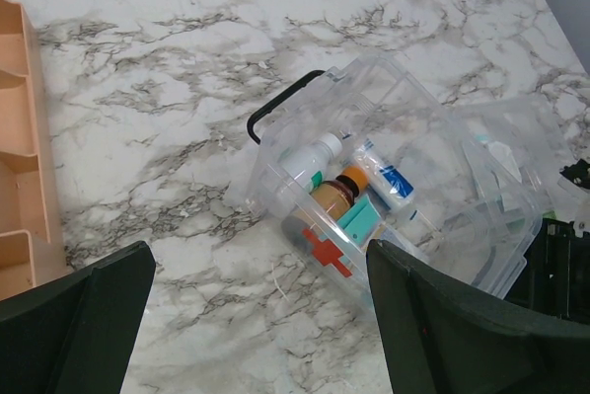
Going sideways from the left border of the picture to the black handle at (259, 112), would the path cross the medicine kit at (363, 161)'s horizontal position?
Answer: No
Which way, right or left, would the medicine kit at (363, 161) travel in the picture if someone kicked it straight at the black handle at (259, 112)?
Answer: Left
